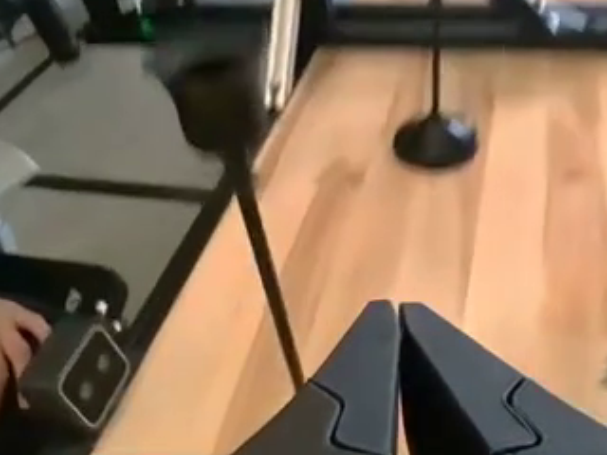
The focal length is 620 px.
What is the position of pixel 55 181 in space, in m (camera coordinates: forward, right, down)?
(2.409, -0.924, -0.174)

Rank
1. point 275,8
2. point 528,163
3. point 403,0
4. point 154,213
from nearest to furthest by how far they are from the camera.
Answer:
1. point 528,163
2. point 275,8
3. point 403,0
4. point 154,213

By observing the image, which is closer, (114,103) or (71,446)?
(71,446)

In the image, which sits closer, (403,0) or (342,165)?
(342,165)

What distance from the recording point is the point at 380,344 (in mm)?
86

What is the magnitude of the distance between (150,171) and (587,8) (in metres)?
1.984

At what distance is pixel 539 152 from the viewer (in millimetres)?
471

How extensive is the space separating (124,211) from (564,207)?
1956 mm

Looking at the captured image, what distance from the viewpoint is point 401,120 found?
0.533 metres

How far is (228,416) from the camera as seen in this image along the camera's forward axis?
34.9 cm

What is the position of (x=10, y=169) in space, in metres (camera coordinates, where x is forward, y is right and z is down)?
(0.668, -0.303, -0.060)

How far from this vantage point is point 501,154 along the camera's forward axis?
477mm

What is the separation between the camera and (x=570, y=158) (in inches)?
18.16

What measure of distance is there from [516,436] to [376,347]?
27 millimetres

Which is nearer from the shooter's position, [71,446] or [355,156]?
[71,446]

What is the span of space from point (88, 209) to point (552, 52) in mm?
1938

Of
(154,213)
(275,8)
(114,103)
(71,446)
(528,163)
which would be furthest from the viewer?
(114,103)

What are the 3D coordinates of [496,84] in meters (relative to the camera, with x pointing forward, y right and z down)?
(0.552, 0.175, -0.130)

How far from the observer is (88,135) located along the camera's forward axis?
103.38 inches

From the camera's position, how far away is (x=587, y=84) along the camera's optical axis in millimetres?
528

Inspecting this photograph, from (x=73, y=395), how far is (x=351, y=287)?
0.174 meters

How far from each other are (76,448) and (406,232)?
244 millimetres

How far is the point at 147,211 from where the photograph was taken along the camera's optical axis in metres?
2.188
